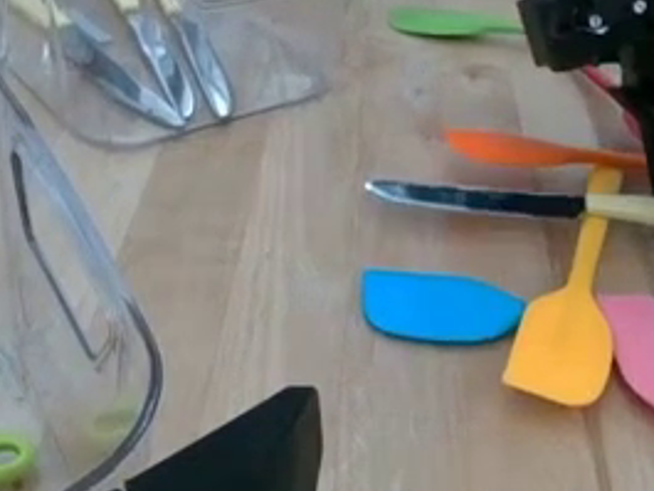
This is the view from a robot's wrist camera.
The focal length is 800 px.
For this image, determine the depth of point (146, 134).
Answer: 15.7 inches
Can you tell how far point (566, 487) is from the camera?
Answer: 10.3 inches
How far does point (164, 45) lie from the point of view of this shot?
Answer: 14.8 inches
how far away is point (250, 171) from the camera in this shot
Answer: 15.3 inches
Verify: point (309, 275) has smaller depth from the camera than point (401, 489). Return a boolean.
Answer: false
